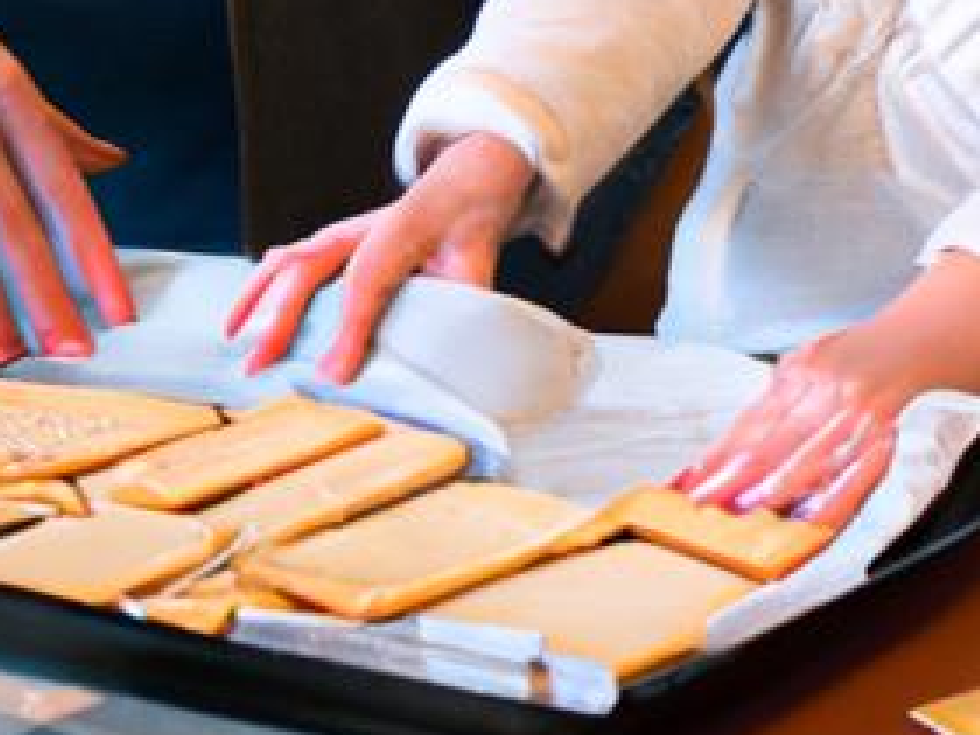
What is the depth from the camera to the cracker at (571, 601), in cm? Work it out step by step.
Edges: (427, 615), (754, 586)
True size across the line of sight ≈ 8.8 cm
Size in pixels = √((754 - 427)² + (615 - 586)²) = 328 px
Focal length ≈ 3960 px
Distance = focal length × true size / size in pixels = 3960 × 8.8 / 328 = 106.2 cm
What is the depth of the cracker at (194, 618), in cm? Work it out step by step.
Edges: (140, 613), (234, 618)
True size across the line of sight ≈ 2.5 cm
Size in pixels = √((234 - 140)² + (618 - 613)²) = 94 px
Distance = focal length × true size / size in pixels = 3960 × 2.5 / 94 = 105.3 cm
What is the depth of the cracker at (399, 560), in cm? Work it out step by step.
Edges: (246, 573), (596, 512)
True size across the line of sight ≈ 9.8 cm
Size in pixels = √((596 - 246)² + (573 - 512)²) = 355 px
Distance = focal length × true size / size in pixels = 3960 × 9.8 / 355 = 109.3 cm
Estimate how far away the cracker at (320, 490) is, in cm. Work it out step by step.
Edges: (229, 533), (454, 437)
True size across the line of sight ≈ 7.1 cm
Size in pixels = √((454 - 229)² + (533 - 437)²) = 245 px
Distance = focal length × true size / size in pixels = 3960 × 7.1 / 245 = 114.8 cm
